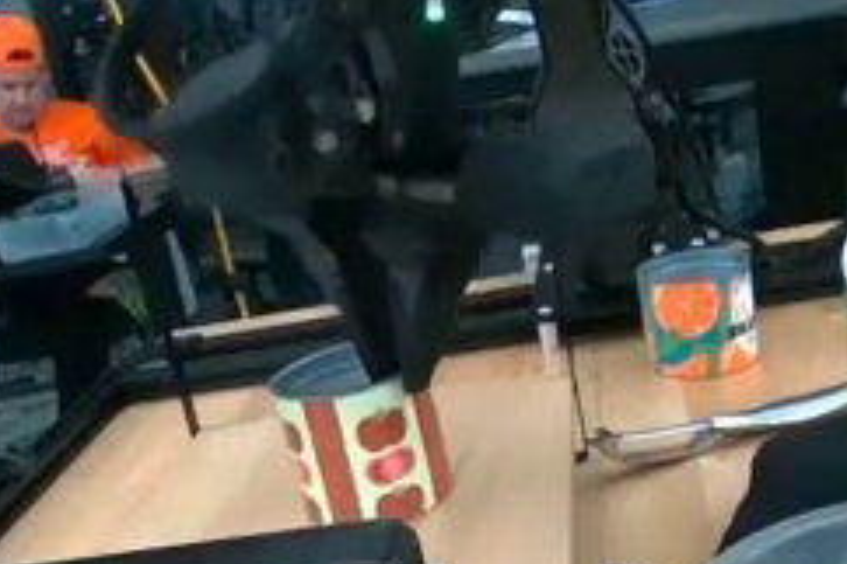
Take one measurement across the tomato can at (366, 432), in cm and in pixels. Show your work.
True size ≈ 6.3 cm
Opposite edges: (288, 454), (437, 414)
Size in the image = √((437 - 288)² + (454 - 414)²) = 154 px
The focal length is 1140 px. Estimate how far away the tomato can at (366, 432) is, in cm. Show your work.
Depth = focal length · true size / size in the image = 1140 · 6.3 / 154 = 46.6 cm
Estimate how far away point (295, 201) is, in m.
0.353
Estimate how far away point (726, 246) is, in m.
0.653
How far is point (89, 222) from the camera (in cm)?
221.4
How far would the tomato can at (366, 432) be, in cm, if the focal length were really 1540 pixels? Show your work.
Depth = focal length · true size / size in the image = 1540 · 6.3 / 154 = 63.0 cm
